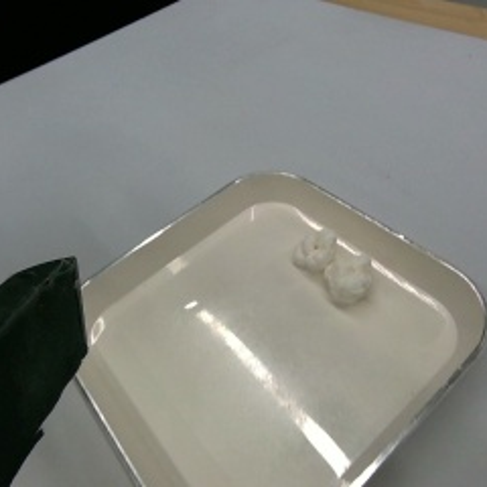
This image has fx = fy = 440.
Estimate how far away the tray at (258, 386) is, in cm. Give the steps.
Real size ≈ 15.2 cm
Edge pixels: (121, 450), (421, 250)
Size in pixels = √((421 - 121)² + (450 - 250)²) = 361 px
Distance = focal length · real size / size in pixels = 440 · 15.2 / 361 = 18.5 cm
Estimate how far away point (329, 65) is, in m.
0.359
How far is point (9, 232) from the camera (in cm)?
28.6
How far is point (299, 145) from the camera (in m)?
0.295
